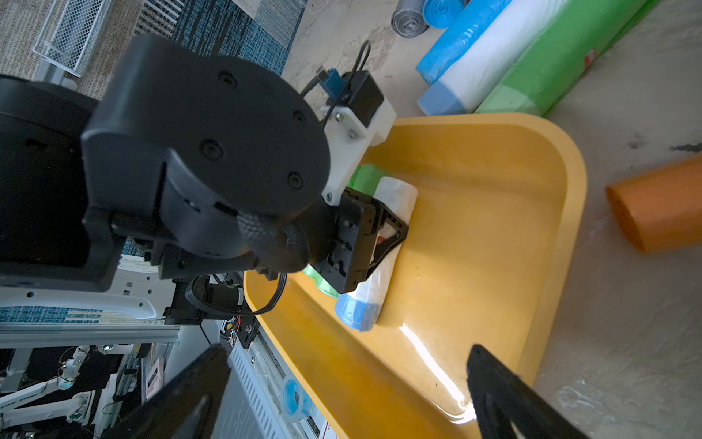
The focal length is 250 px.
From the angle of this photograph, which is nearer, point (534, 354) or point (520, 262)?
point (534, 354)

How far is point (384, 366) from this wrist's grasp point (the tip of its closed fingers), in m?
0.189

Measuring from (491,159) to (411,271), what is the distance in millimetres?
125

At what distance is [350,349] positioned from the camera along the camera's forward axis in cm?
28.4

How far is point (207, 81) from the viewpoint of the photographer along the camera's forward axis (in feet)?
0.265

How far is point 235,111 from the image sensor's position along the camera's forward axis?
83 mm

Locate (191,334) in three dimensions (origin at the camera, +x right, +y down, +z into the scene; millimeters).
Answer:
(-414, 290, 654)

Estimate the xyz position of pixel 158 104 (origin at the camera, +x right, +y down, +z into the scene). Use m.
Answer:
(-0.053, -0.030, 0.069)

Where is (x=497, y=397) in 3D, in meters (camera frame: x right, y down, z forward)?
(0.048, 0.053, 0.078)

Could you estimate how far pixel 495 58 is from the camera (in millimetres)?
223

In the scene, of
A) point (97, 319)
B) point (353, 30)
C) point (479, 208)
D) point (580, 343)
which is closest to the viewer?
point (580, 343)

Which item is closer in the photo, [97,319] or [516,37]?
[516,37]

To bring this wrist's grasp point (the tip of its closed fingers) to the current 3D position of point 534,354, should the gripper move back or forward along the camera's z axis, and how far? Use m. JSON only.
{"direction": "forward", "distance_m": 0.028}

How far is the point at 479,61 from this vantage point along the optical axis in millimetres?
228

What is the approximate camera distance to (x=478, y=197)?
0.233 meters

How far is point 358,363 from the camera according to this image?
0.870ft

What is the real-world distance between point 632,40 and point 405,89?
212mm

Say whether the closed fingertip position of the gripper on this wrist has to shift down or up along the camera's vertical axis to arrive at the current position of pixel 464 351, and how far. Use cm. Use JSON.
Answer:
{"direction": "down", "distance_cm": 5.5}

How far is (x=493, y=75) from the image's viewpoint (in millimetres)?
227

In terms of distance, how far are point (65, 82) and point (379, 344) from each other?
75.3cm

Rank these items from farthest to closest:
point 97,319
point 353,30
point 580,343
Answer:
1. point 97,319
2. point 353,30
3. point 580,343

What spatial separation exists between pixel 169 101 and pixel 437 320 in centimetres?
24.3

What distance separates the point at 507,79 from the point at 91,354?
1598 mm

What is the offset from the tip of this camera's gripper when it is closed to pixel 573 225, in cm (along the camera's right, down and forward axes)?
(11.5, -4.7, 3.0)

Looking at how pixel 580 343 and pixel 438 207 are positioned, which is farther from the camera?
pixel 438 207

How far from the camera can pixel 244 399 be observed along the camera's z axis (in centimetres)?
41.4
